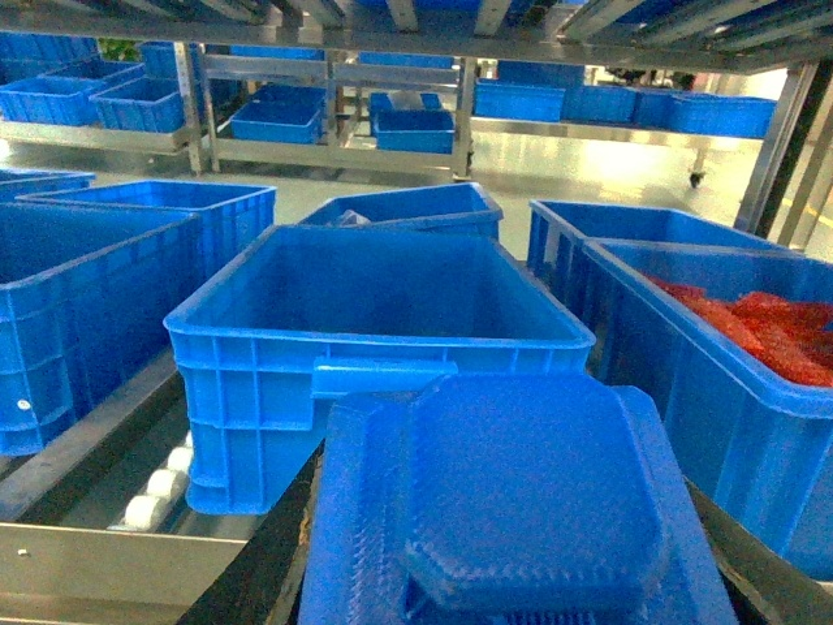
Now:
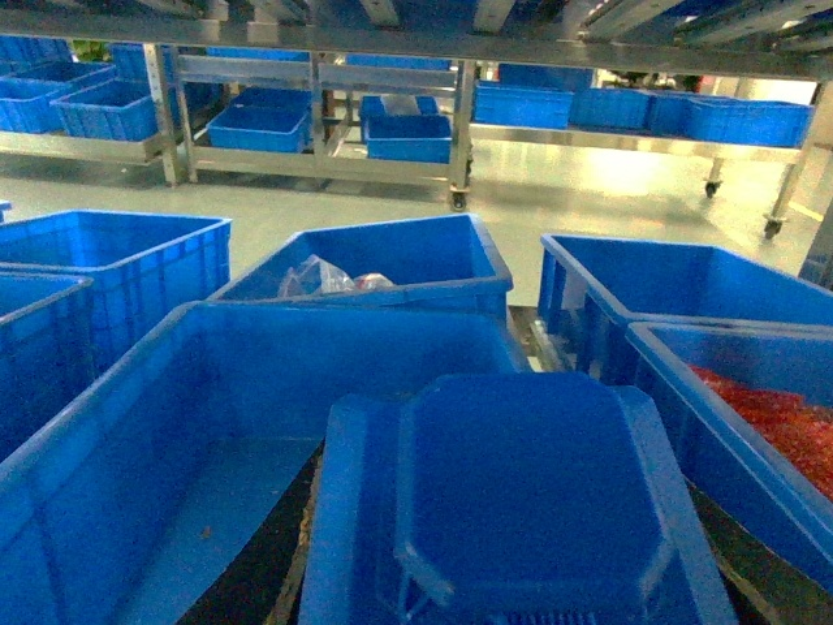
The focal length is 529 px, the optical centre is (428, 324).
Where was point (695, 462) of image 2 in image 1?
[619, 314]
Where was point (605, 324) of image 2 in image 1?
[571, 251]
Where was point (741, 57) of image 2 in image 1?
[682, 56]
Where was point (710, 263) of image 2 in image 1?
[667, 223]
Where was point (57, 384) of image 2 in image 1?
[180, 284]
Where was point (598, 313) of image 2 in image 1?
[566, 244]
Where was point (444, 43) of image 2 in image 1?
[450, 44]
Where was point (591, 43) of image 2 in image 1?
[566, 44]
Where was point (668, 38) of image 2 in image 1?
[626, 40]
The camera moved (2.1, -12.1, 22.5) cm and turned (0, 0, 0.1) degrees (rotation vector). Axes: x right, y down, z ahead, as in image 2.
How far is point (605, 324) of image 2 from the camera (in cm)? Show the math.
Same point in image 1: (571, 251)
Lens distortion: small
Corrected for the turn = (571, 251) rotated by (0, 0, -0.1) degrees = (571, 251)
Parallax in y = 251 - 324 = -73 px
Pixels from centre = 251 - 324 = -73 px
Depth = (focal length * move down - pixels from centre * move ahead) / parallax = (529 * (-12.1) - (-73) * 22.5) / (-73) = (-6400.9 - (-1642.5)) / (-73) = -4758.4 / (-73) = 65.2 cm
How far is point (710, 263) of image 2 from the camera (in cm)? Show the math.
Same point in image 1: (667, 223)
Lens distortion: small
Corrected for the turn = (667, 223) rotated by (0, 0, -0.1) degrees = (667, 223)
Parallax in x = 667 - 710 = -43 px
Pixels from centre = 667 - 428 = 239 px
Depth = (focal length * move right - pixels from centre * move ahead) / parallax = (529 * 2.1 - 239 * 22.5) / (-43) = (1110.9 - 5377.5) / (-43) = -4266.6 / (-43) = 99.2 cm
